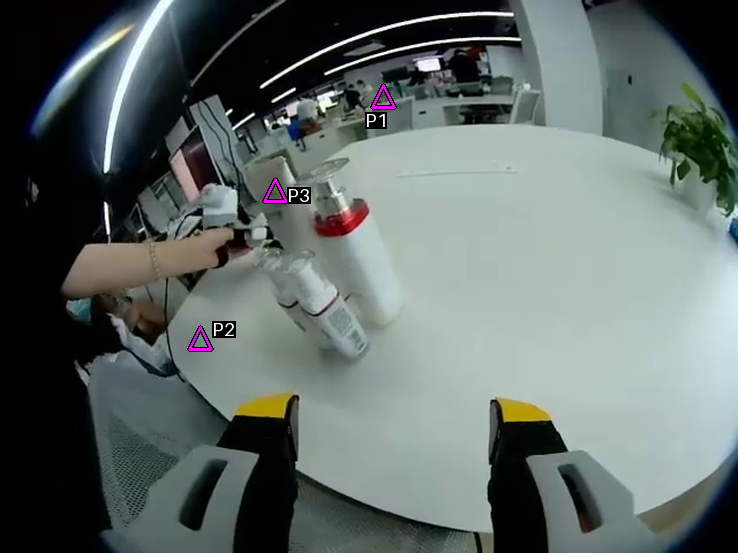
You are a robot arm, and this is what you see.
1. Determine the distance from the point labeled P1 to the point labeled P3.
Roughly 638.5 centimeters
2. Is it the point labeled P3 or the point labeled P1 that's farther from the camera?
The point labeled P1
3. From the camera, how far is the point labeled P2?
Roughly 34.6 centimeters
